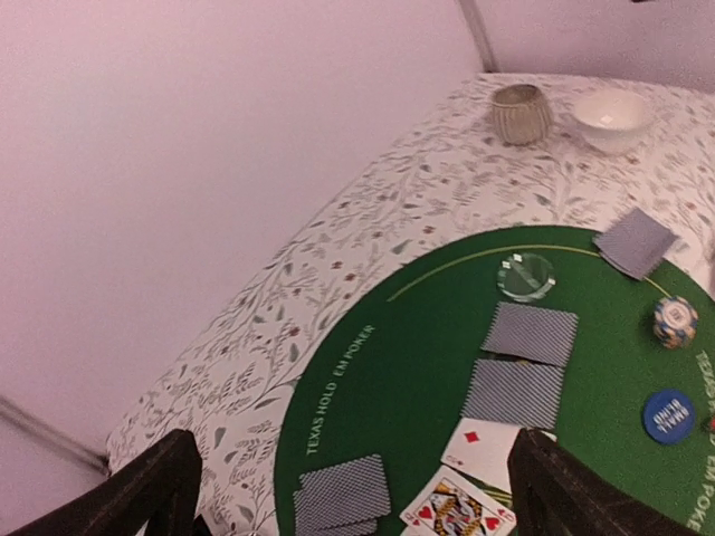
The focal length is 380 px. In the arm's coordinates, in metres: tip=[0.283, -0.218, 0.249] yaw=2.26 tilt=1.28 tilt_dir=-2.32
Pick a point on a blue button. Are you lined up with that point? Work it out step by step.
Blue button: pixel (668, 413)
Spot straight below the gripper: (482, 525)
Offset right in the picture ≈ 0.174 m
Offset up in the picture ≈ 0.043 m
Picture right, in the arm's axes = (cos(yaw), sin(yaw)) = (cos(2.26), sin(2.26)) = (-0.636, 0.772)
Picture up, in the arm's axes = (-sin(yaw), cos(yaw)) = (-0.772, -0.636)
Move = offset right × picture right + offset up × picture up = 0.174 × (-0.636, 0.772) + 0.043 × (-0.772, -0.636) = (-0.144, 0.107) m
New position = tip + move = (0.283, -0.218) + (-0.144, 0.107) = (0.139, -0.111) m
Length of the move = √((-0.144)² + 0.107²) = 0.179 m
Lined up (within 0.02 m)? 0.179 ≥ 0.02, so no
